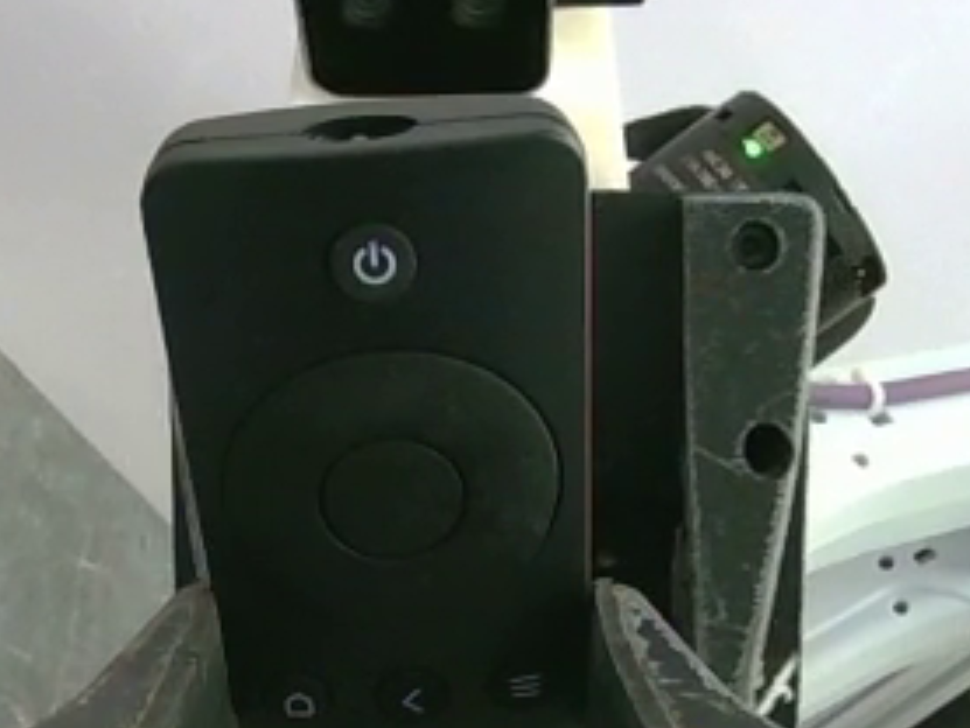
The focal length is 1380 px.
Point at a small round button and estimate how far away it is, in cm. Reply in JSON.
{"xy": [390, 491], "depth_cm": 13.7}
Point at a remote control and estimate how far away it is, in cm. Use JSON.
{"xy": [365, 264], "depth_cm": 12.5}
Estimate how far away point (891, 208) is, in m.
0.79
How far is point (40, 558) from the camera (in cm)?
64.8
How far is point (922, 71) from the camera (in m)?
0.76
